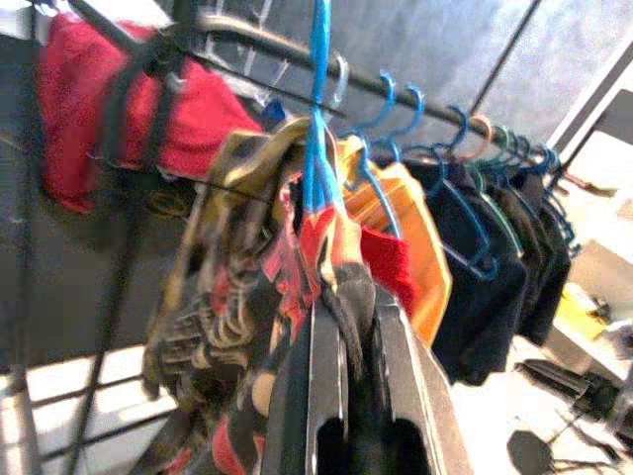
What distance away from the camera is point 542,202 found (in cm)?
68.1

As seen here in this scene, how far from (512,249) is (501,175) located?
0.473 feet

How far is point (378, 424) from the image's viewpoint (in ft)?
0.226

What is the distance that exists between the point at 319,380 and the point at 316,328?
1.3 centimetres

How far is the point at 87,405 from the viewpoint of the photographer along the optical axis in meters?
0.606

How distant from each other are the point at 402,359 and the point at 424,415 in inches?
0.43

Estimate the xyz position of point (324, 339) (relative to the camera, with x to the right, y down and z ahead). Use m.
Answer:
(0.001, 0.021, 0.078)

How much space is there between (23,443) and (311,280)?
1.042 metres

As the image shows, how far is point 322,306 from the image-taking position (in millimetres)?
88

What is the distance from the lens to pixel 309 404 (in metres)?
0.066

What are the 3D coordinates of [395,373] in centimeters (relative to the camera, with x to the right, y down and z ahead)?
(1.3, 2.5, 7.2)

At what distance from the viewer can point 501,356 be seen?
58.2 cm

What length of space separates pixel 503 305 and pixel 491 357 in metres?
0.098

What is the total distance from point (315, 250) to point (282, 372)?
1.44 inches

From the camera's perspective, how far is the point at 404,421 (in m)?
0.066

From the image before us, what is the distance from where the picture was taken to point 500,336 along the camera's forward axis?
55.9cm

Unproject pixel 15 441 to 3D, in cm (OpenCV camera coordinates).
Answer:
(-63.3, 43.1, 82.6)

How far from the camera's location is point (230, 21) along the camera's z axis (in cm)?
32.5
